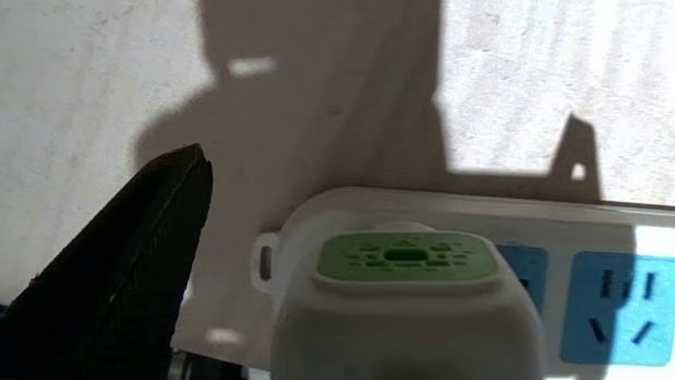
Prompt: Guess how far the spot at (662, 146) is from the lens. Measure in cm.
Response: Close to 22cm.

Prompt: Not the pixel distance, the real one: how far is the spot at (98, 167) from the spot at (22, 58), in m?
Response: Approximately 0.04m.

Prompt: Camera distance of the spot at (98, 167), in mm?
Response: Looks like 234mm.

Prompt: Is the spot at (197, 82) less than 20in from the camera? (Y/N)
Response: Y

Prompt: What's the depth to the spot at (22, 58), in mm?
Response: About 228mm.

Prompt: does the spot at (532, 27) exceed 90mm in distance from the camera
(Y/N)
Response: Y

